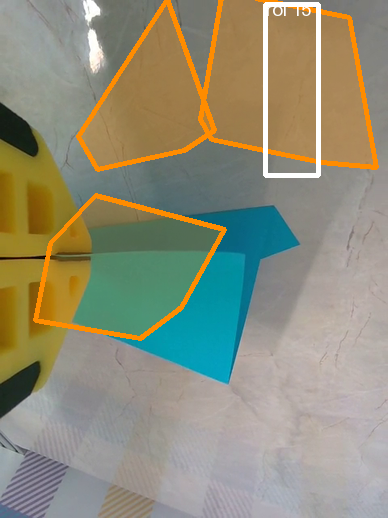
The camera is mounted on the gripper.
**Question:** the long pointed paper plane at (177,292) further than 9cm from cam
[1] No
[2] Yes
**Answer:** [2]

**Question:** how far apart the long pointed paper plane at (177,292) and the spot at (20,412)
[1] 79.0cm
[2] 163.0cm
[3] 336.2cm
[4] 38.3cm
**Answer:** [4]

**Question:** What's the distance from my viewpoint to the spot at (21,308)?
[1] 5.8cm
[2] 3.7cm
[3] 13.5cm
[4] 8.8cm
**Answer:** [1]

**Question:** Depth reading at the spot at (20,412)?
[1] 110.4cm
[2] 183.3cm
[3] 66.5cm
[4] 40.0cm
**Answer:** [4]

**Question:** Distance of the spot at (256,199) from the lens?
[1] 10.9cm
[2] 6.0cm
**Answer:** [1]

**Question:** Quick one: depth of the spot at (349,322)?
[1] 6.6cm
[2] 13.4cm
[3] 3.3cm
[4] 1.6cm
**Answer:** [2]

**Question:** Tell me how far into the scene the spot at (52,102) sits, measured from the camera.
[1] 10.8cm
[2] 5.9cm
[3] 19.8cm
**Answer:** [1]

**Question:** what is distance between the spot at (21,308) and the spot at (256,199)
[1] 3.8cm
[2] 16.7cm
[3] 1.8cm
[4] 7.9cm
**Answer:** [4]

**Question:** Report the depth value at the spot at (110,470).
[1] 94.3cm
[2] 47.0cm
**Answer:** [2]

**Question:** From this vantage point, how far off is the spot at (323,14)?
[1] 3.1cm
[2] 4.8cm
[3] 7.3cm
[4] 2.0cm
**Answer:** [3]

